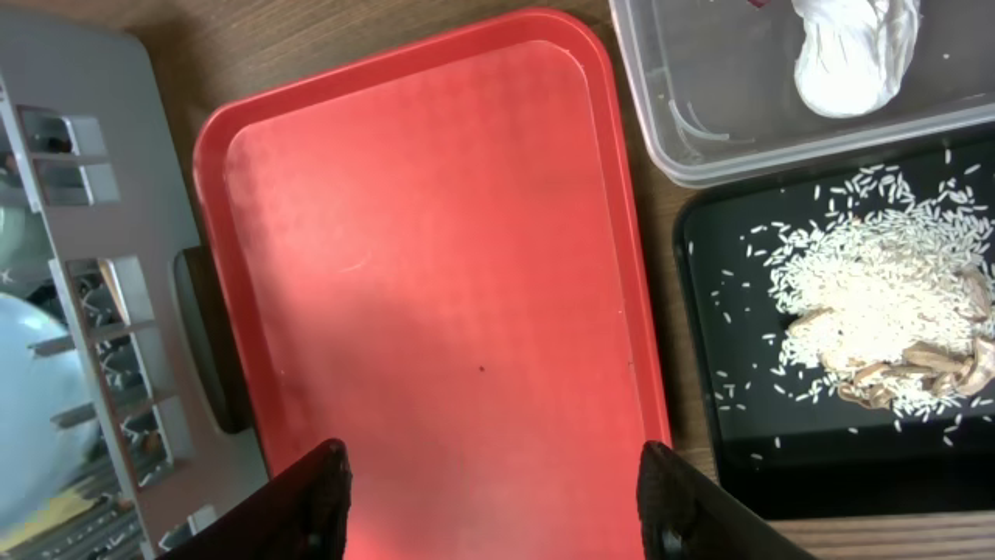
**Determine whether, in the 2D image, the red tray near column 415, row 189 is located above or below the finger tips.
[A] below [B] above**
B

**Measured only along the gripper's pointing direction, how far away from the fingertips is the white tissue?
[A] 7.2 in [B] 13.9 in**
A

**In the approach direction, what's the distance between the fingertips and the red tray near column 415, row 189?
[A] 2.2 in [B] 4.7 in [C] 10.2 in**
C

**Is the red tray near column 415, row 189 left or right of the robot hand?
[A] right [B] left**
B

